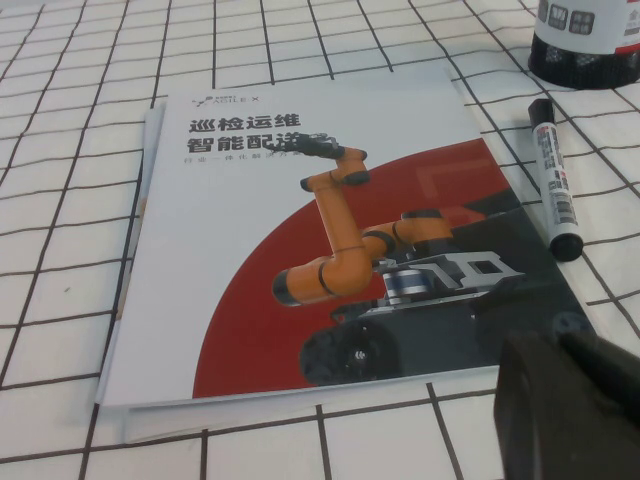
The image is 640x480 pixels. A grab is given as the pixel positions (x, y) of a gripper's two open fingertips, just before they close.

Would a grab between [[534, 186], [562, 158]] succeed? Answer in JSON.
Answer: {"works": false, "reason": "too_narrow"}

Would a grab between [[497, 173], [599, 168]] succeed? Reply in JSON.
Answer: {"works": true}

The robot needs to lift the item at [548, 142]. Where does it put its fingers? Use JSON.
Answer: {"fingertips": [[516, 171], [581, 173]]}

